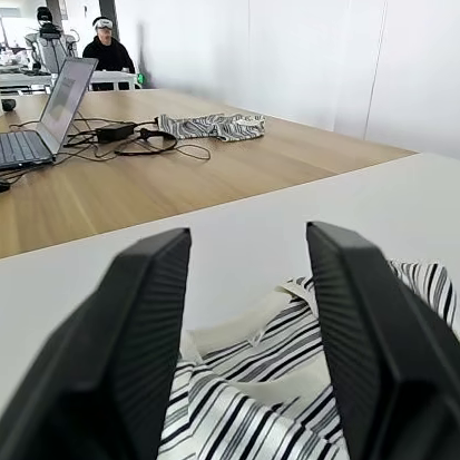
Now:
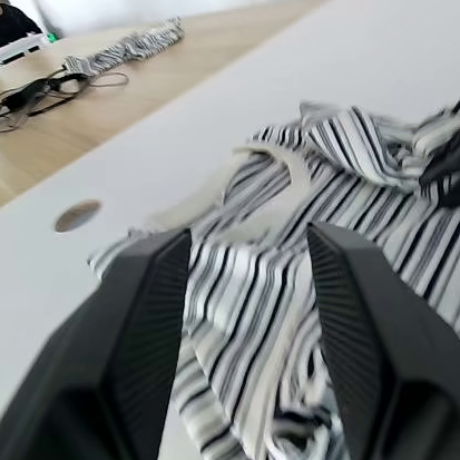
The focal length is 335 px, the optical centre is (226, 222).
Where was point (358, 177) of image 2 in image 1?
hidden
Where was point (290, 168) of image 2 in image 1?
hidden
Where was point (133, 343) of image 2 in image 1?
on the gripper
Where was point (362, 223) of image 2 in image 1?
hidden
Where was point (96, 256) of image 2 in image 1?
hidden
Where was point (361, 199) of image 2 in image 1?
hidden
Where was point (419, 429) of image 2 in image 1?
on the gripper
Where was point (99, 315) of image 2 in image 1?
on the gripper
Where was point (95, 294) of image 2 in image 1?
on the gripper
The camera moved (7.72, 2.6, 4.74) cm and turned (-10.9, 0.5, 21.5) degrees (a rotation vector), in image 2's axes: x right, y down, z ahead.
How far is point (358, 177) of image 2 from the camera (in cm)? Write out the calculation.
Same point in image 1: hidden, so can't triangulate
Depth by eye ≈ 24.9 cm
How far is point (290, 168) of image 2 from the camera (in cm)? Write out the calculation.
Same point in image 1: hidden, so can't triangulate
Depth by eye ≈ 28.1 cm
